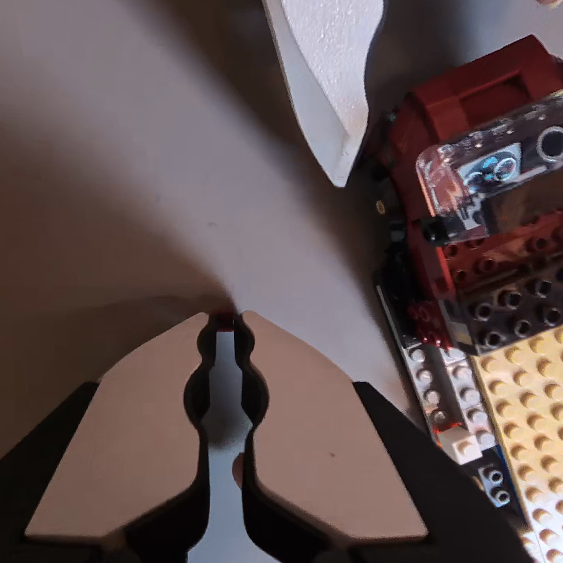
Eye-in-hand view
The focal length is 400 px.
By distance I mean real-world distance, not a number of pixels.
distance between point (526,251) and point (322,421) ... 8.6 cm
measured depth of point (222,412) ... 14.5 cm
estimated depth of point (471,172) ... 11.3 cm
